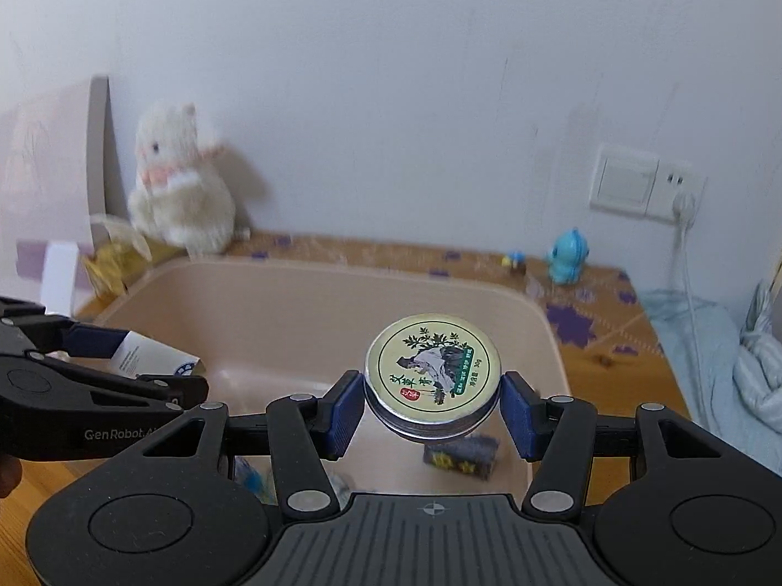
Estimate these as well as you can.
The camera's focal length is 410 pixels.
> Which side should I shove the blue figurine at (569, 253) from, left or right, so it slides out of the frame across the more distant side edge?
right
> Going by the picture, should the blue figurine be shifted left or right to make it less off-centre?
left
